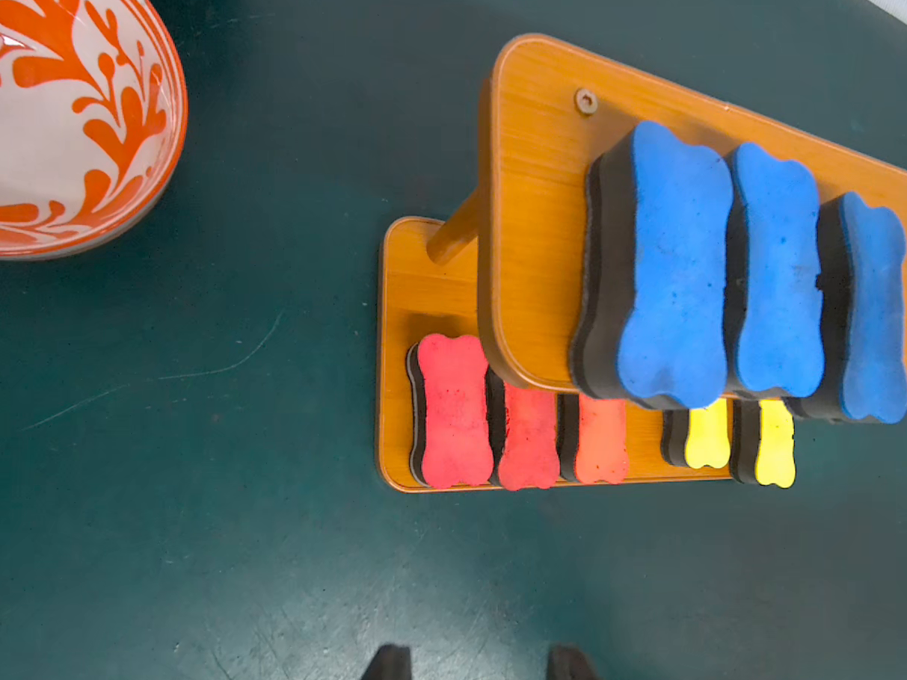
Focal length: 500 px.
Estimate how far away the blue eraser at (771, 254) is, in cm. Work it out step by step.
Physical size: about 6.9 cm
Endpoints: (768, 153), (776, 394)
Apparent size = sqrt((776 - 768)^2 + (394 - 153)^2) = 241 px
Depth = focal length * physical size / apparent size = 500 * 6.9 / 241 = 14.3 cm
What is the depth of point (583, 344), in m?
0.136
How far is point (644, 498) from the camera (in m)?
0.325
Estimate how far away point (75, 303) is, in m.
0.211
